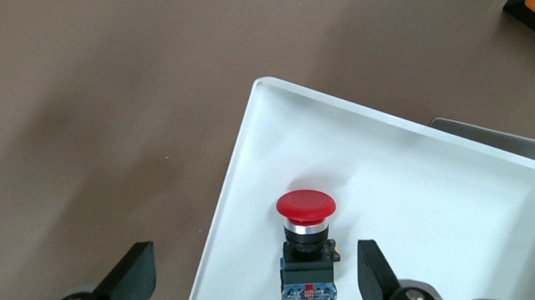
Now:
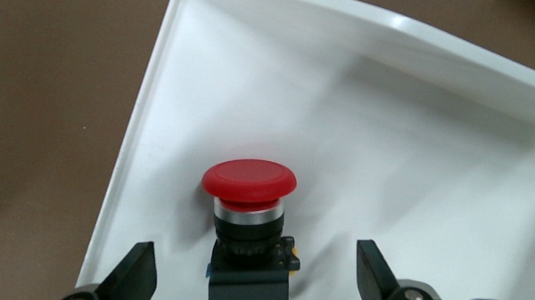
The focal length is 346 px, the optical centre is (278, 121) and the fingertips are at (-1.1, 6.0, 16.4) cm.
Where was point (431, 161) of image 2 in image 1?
[429, 186]
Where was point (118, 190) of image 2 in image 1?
[220, 214]
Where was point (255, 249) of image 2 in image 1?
[312, 248]
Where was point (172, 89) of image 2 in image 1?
[253, 148]
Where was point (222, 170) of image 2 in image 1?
[288, 199]
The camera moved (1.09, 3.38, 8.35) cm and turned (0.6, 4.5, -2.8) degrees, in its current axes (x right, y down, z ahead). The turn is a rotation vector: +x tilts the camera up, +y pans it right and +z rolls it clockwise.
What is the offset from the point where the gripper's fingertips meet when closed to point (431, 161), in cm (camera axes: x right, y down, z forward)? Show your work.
Match in image 1: (429, 186)
Lens distortion: small
Without the rotation = (429, 186) rotated by (-0.6, -4.5, 2.8) degrees = (395, 194)
Disparity in x = 395 - 431 = -36 px
Pixels from centre = 395 - 278 = 117 px
Depth = (focal length * move right - pixels from centre * move ahead) / disparity = (346 * 1.09 - 117 * 8.35) / (-36) = (377.14 - 976.95) / (-36) = -599.81 / (-36) = 16.7 cm
Right of the camera = (x - centre x) * depth / focal length = (431 - 278) * 16.7 / 346 = 7.4 cm
Down from the camera = (y - centre y) * depth / focal length = (161 - 121) * 16.7 / 346 = 1.9 cm
From the fingertips = (right, down, depth) - fingertips = (7.4, 1.9, 16.7) - (-1.1, 6.0, 16.4) = (8.5, -4.1, 0.3) cm
Would the fingertips close on that exact spot? no
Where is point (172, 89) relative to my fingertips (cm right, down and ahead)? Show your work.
Match in image 1: (253, 148)
Lens distortion: small
Without the rotation = (253, 148) rotated by (-0.6, -4.5, 2.8) degrees = (224, 150)
Disparity in y = 150 - 89 = 61 px
Pixels from centre = 150 - 121 = 29 px
Depth = (focal length * move down - pixels from centre * move ahead) / disparity = (346 * 3.38 - 29 * 8.35) / 61 = (1169.48 - 242.15) / 61 = 927.33 / 61 = 15.2 cm
Right of the camera = (x - centre x) * depth / focal length = (172 - 278) * 15.2 / 346 = -4.7 cm
Down from the camera = (y - centre y) * depth / focal length = (89 - 121) * 15.2 / 346 = -1.4 cm
From the fingertips = (right, down, depth) - fingertips = (-4.7, -1.4, 15.2) - (-1.1, 6.0, 16.4) = (-3.6, -7.4, -1.2) cm
Would the fingertips close on that exact spot? no
